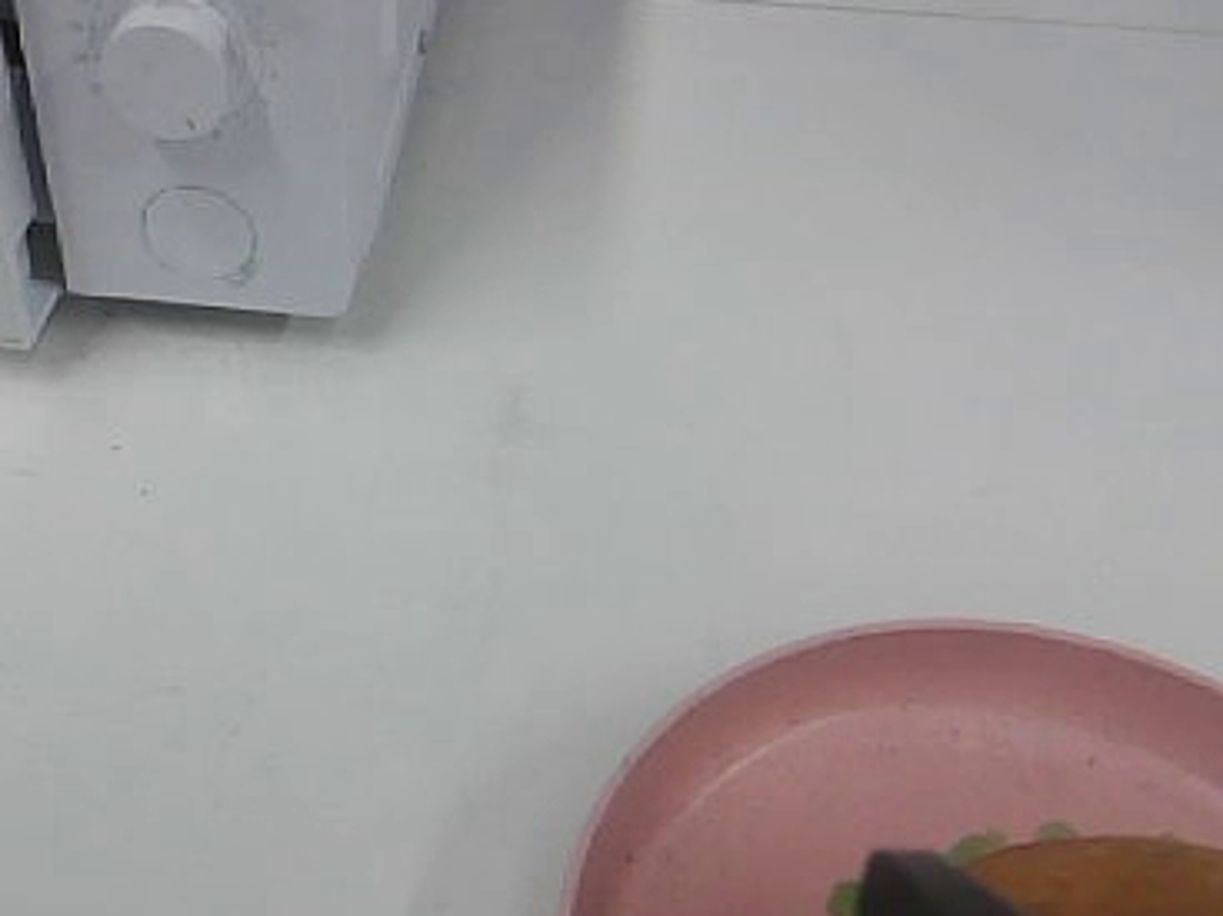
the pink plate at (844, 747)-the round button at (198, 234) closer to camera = pink plate
